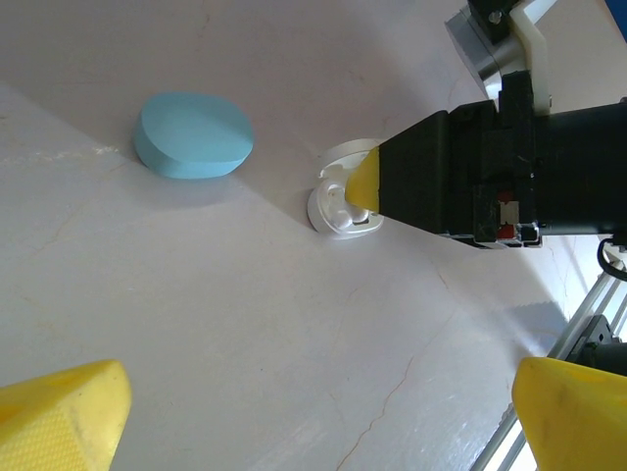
<question>How much is the distance from the pale blue case at (194, 134) to the white case at (338, 197)?</question>
<answer>9.7 centimeters</answer>
<question>Estimate the camera's range to the white case at (338, 197).</question>
<answer>24.5 centimeters</answer>
<question>Judging by the image, how wide do you think the pale blue case at (194, 134) is?</question>
<answer>6.0 centimeters</answer>
<question>If I'm looking through this camera, how far away is the pale blue case at (194, 134)?</question>
<answer>18.8 centimeters</answer>
